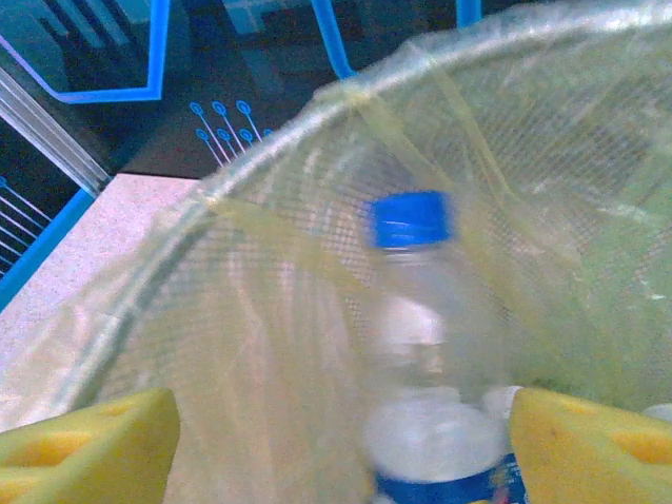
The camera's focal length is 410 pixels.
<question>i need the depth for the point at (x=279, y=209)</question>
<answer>0.144 meters or so.</answer>
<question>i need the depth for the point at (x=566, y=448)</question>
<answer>0.072 meters or so.</answer>
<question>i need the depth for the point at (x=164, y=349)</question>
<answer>0.121 meters or so.</answer>
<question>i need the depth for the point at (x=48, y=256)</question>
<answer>0.631 meters or so.</answer>
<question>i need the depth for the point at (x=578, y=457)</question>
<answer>0.068 meters or so.</answer>
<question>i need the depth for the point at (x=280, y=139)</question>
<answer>0.135 meters or so.</answer>
